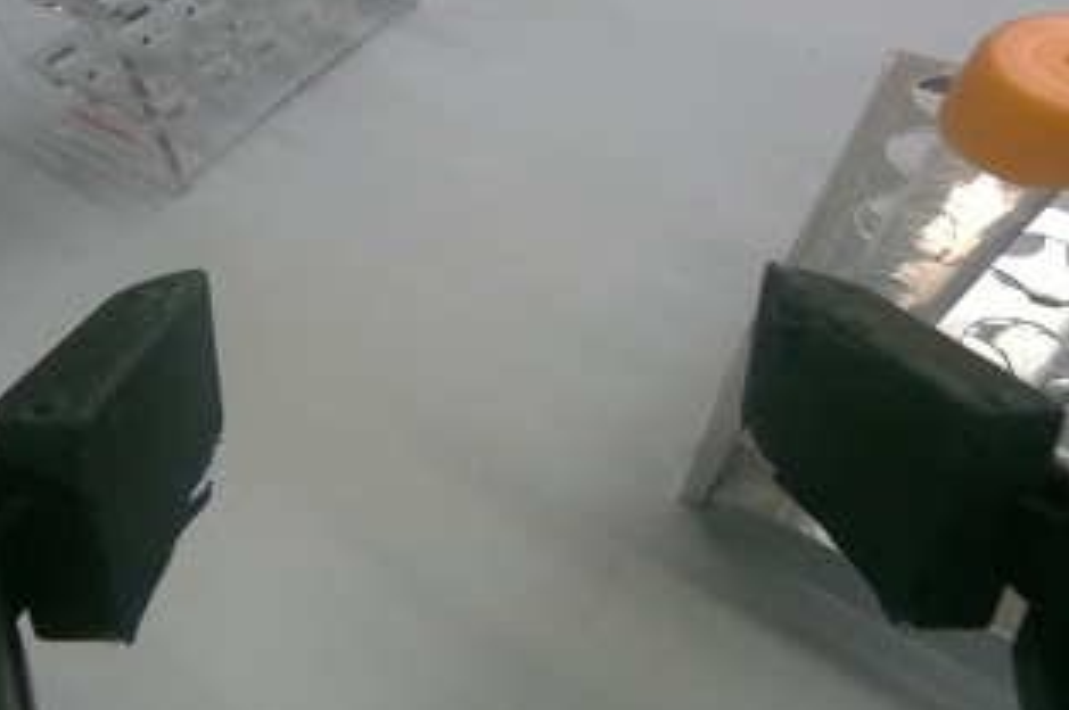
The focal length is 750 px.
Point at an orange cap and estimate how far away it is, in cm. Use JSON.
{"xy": [1046, 110], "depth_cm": 8.6}
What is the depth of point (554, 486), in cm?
19.7
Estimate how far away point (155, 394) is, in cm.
8.1
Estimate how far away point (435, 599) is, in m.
0.181
